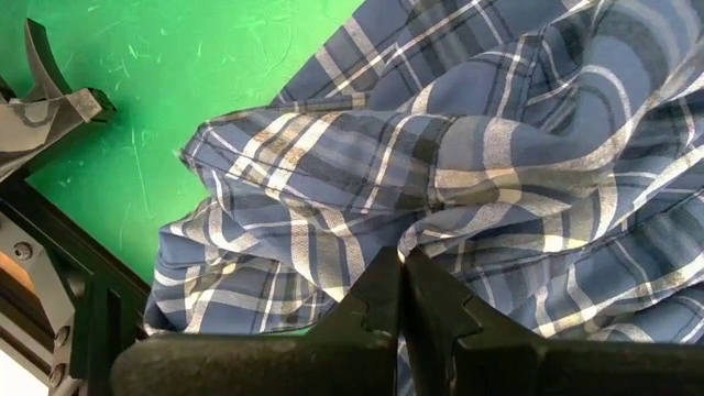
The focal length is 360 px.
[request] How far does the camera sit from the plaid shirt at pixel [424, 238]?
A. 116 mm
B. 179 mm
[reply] A
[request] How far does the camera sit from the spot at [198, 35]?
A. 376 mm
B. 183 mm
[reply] B
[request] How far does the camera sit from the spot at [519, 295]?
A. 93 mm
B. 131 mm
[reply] B
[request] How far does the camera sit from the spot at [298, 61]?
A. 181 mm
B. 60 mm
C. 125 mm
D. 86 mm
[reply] A
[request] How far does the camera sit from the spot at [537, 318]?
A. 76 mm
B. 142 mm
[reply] B
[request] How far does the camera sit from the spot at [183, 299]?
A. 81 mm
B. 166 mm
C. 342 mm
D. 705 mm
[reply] B
